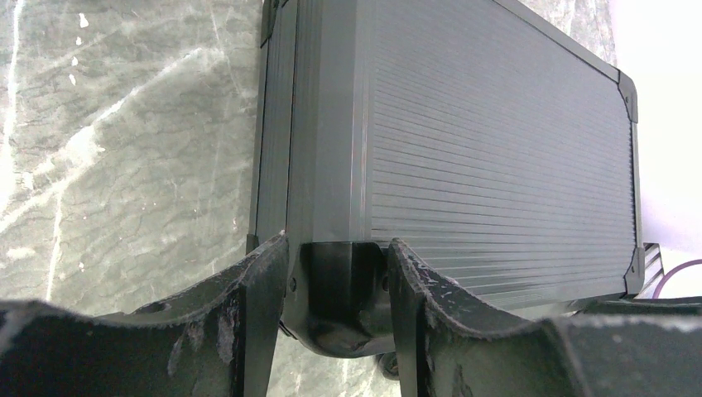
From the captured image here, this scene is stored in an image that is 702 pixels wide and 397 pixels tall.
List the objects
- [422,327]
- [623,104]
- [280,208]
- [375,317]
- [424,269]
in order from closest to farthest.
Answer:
[422,327]
[424,269]
[375,317]
[280,208]
[623,104]

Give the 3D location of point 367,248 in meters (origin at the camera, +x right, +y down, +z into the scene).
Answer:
(0.007, 0.019, 0.141)

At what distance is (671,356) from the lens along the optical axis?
0.032 m

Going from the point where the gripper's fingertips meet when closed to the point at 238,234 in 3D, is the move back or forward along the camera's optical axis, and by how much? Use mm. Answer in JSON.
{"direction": "forward", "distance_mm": 64}

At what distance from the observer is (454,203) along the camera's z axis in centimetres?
17.8

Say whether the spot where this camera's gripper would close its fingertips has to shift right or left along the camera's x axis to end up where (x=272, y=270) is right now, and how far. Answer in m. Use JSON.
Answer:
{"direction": "left", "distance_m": 0.020}

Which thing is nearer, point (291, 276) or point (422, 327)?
point (422, 327)

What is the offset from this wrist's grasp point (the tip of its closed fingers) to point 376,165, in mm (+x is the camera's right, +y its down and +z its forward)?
(17, -32, 2)

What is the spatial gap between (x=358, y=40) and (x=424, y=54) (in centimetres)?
4.0

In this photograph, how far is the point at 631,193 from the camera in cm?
31.2

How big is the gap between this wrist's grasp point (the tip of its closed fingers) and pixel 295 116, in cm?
6.1

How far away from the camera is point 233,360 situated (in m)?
0.082

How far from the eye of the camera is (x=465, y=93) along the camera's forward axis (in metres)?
0.189

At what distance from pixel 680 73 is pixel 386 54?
653 mm

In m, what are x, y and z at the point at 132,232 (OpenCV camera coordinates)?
(-0.112, 0.017, 0.183)

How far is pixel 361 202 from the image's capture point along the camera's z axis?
144mm

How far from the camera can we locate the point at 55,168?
0.166 meters

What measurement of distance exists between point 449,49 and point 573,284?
0.590ft

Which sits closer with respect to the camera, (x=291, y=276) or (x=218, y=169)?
(x=291, y=276)

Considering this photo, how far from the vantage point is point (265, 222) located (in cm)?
18.4

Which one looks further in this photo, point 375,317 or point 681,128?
point 681,128

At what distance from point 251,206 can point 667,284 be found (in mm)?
764

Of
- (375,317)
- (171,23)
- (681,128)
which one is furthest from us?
(681,128)

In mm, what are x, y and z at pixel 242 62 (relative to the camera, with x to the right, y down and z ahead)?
(-66, -86, 220)

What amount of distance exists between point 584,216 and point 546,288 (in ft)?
0.241

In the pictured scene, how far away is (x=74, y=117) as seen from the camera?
0.562 feet

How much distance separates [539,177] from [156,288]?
0.234 m
